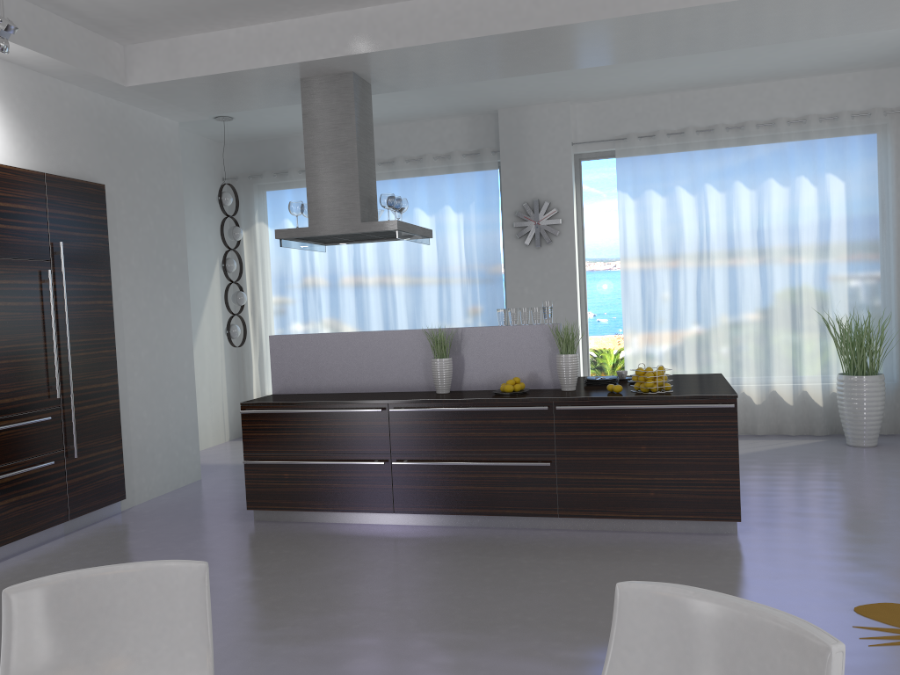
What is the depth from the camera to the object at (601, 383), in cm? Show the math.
Opposite edges: (584, 383), (617, 383)
Real span parallel to the image plane ~ 23.1 cm
Apparent span = 617 - 584 = 33 px
Focal length ~ 780 px
Depth = focal length * real span / apparent span = 780 * 23.1 / 33 = 546.0 cm
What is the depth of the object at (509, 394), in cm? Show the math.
Opposite edges: (493, 393), (528, 391)
Real span parallel to the image plane ~ 23.8 cm
Apparent span = sqrt((528 - 493)**2 + (393 - 391)**2) = 35 px
Depth = focal length * real span / apparent span = 780 * 23.8 / 35 = 530.4 cm
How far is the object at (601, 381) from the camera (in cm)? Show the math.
Opposite edges: (584, 383), (618, 381)
Real span parallel to the image plane ~ 24.2 cm
Apparent span = sqrt((618 - 584)**2 + (383 - 381)**2) = 34 px
Depth = focal length * real span / apparent span = 780 * 24.2 / 34 = 555.2 cm
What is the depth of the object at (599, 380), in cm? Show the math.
Opposite edges: (584, 380), (617, 380)
Real span parallel to the image plane ~ 23.0 cm
Apparent span = 617 - 584 = 33 px
Depth = focal length * real span / apparent span = 780 * 23.0 / 33 = 543.6 cm
